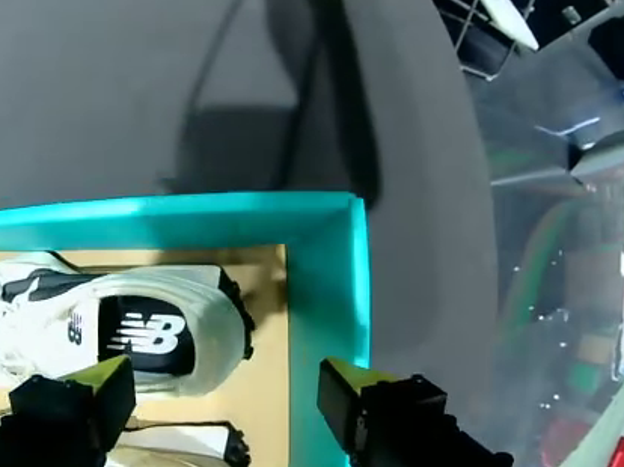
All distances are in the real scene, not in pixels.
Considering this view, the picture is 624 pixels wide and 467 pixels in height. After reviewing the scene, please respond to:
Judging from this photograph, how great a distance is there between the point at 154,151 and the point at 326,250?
0.18 m

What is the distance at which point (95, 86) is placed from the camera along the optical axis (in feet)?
0.78

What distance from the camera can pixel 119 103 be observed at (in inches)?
9.66

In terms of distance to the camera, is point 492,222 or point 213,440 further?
point 492,222

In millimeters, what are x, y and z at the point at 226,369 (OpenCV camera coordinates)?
(-44, 74, 157)

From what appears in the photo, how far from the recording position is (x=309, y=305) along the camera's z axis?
0.715 ft

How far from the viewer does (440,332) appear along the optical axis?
334mm

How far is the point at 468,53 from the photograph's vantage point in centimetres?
148.3

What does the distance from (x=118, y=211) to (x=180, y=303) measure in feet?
0.21

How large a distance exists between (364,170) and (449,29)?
5.909 feet

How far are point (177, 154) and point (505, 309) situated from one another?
5.332 feet

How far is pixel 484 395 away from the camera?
36.1 cm

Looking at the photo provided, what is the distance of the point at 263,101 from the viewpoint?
0.29m

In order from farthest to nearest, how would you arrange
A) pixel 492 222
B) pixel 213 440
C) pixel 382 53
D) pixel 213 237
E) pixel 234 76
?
pixel 492 222
pixel 382 53
pixel 234 76
pixel 213 440
pixel 213 237

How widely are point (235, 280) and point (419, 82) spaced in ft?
1.05

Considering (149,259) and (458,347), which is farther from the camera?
(458,347)

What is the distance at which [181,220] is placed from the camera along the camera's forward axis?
0.470 feet

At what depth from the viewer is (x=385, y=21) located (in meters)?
0.35

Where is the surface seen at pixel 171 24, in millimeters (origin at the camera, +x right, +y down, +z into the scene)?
(-136, -229, 266)

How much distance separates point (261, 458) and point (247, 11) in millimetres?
476

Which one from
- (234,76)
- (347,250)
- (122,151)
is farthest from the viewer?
(234,76)

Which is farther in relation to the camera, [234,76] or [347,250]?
[234,76]

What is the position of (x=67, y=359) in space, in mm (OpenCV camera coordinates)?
(-140, 75, 135)
